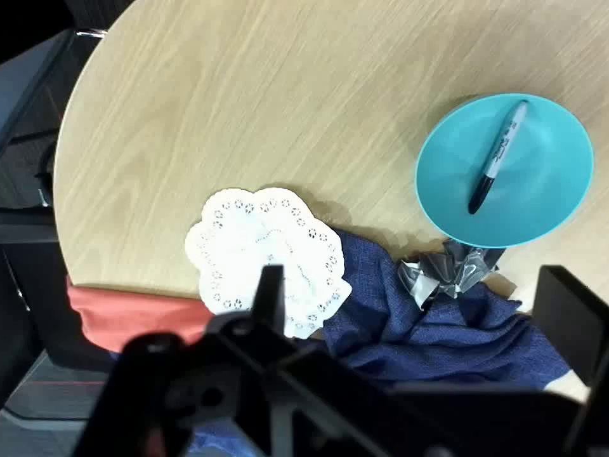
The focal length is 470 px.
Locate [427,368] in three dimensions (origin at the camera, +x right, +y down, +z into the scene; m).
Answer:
(0.160, 0.183, 0.602)

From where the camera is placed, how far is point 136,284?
71.2 cm

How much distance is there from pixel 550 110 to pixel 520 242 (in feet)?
0.456

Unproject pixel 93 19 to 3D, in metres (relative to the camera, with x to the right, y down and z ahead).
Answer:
(-0.558, -0.555, 1.260)

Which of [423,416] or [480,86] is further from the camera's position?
[480,86]

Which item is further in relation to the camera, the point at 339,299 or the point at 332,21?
the point at 339,299

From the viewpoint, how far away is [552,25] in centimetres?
44.7

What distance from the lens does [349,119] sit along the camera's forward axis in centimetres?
52.8

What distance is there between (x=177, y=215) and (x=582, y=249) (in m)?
0.518

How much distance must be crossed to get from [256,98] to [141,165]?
18.4 cm

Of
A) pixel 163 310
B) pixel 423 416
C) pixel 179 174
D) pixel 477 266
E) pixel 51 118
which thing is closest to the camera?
pixel 423 416

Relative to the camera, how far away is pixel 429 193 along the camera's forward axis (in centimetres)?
51.7

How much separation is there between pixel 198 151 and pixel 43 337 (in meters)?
0.890

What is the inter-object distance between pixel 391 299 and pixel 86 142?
43.9cm

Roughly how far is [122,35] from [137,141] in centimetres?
12.4

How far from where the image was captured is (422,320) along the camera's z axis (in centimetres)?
59.0

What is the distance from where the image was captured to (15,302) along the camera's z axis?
3.694ft

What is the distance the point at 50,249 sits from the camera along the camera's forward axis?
1064 millimetres

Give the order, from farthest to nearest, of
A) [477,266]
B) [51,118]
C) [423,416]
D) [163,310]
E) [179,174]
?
[51,118] > [163,310] > [179,174] > [477,266] > [423,416]

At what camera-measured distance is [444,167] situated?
526 mm

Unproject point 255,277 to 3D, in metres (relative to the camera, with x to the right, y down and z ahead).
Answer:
(-0.067, 0.068, 0.649)

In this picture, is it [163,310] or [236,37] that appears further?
[163,310]

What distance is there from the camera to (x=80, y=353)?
3.927ft
